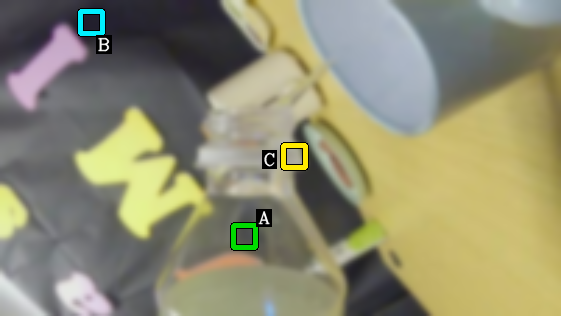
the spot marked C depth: 9.5 cm.
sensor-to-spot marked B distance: 63.9 cm.
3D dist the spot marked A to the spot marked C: 3.1 cm.
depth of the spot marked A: 8.5 cm.
